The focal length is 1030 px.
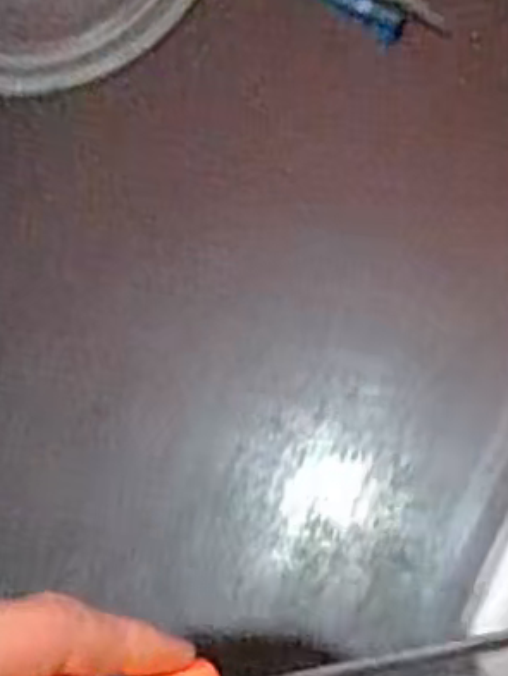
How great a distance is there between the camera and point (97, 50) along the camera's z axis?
0.702 metres

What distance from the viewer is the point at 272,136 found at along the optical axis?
2.204 feet

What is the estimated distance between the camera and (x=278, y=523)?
61.2 cm

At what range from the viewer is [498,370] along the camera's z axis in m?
0.613

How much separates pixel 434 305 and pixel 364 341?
4.8 cm

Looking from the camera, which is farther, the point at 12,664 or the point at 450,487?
the point at 450,487

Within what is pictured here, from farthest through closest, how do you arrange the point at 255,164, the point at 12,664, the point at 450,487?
the point at 255,164, the point at 450,487, the point at 12,664

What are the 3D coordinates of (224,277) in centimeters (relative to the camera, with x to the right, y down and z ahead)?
(-1.7, -3.6, 65.4)

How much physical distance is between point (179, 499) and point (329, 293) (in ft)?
0.512

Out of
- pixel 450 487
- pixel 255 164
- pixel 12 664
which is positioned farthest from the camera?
pixel 255 164

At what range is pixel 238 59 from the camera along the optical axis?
68.5cm

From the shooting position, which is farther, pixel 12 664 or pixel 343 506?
pixel 343 506

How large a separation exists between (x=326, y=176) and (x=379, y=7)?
11.1 centimetres

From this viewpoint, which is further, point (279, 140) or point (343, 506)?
point (279, 140)

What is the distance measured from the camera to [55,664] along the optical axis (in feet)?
0.905

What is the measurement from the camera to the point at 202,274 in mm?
657

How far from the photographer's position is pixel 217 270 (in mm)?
656

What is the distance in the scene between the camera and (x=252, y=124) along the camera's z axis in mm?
676

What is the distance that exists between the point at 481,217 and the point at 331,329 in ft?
0.380

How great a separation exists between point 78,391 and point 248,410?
10.3 cm

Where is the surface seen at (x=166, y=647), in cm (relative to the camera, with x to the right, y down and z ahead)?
(-2.6, 9.1, 30.0)

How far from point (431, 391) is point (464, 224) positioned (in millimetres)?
107

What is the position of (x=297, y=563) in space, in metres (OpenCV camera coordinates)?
(0.025, 0.134, 0.604)
